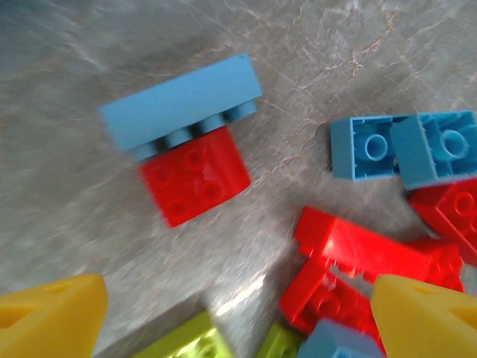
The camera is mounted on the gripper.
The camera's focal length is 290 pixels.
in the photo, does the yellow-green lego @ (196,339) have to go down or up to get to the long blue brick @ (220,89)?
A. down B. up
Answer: B. up
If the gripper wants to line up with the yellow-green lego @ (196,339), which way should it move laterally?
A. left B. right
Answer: A. left
